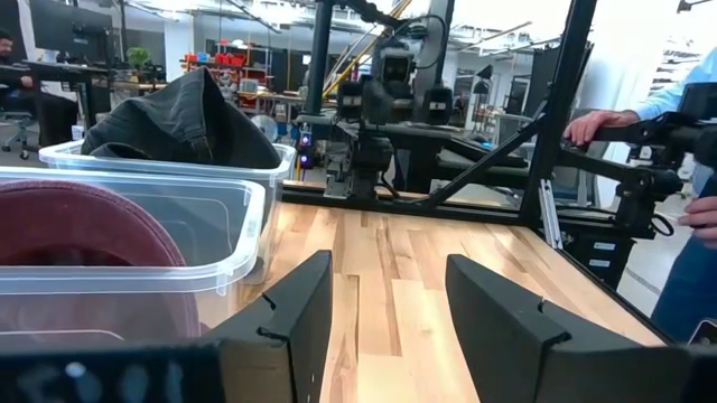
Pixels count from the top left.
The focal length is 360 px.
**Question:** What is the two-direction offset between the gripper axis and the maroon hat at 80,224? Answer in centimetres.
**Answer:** Go 17.5 cm left and 2.7 cm down.

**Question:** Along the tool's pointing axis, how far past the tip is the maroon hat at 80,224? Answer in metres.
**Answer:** 0.096 m.

